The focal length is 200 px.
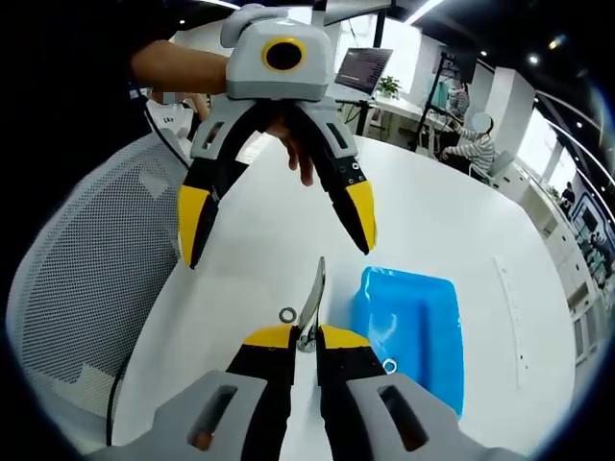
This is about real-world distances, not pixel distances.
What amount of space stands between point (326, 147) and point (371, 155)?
453 millimetres

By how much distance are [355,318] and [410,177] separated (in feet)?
1.396

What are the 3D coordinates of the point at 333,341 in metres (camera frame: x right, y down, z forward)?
(0.012, 0.050, 0.086)

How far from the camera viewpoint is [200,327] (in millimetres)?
182

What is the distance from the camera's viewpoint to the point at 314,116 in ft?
0.456

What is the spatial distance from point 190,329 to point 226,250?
0.117 metres

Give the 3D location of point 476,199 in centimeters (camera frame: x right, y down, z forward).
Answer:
(53.2, -11.3, 47.7)

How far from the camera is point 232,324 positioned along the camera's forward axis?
19.3 centimetres

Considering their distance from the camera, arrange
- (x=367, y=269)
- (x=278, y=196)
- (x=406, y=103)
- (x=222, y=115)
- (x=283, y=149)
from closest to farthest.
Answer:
(x=222, y=115)
(x=367, y=269)
(x=278, y=196)
(x=283, y=149)
(x=406, y=103)

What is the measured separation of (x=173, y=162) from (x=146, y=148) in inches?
2.09

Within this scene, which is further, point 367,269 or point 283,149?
point 283,149

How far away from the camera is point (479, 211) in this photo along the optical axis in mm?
430

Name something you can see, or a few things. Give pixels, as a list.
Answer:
- tweezers [315, 297]

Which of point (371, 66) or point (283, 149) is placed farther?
point (371, 66)

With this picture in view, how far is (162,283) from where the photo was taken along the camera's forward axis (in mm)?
229

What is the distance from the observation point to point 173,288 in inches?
8.11

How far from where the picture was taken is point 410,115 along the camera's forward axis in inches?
61.59

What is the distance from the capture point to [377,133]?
2.848 meters
